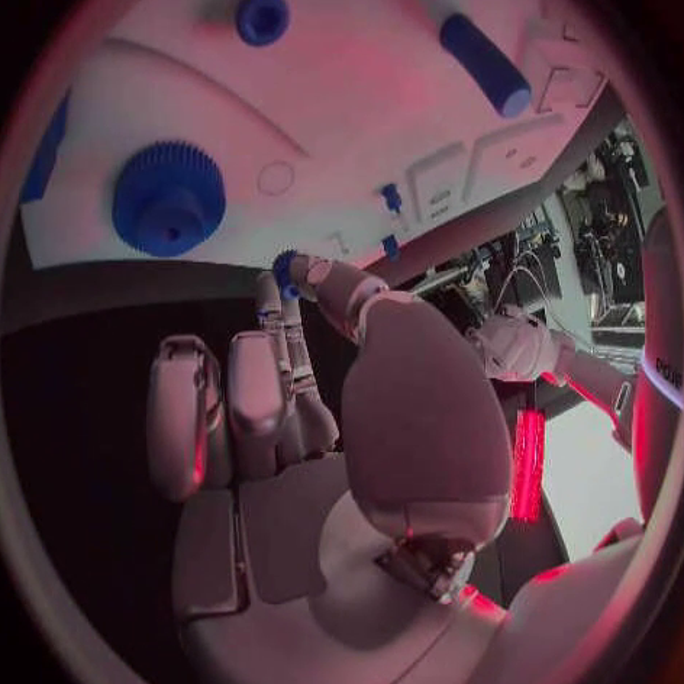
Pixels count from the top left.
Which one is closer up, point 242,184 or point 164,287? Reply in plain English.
Of point 242,184 and point 164,287, the one in front from the camera's view is point 242,184.
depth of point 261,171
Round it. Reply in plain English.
The range from the camera to point 261,171 is 9 centimeters.
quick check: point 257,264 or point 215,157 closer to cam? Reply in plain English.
Of the two, point 257,264 and point 215,157, the one nearest the camera is point 215,157.
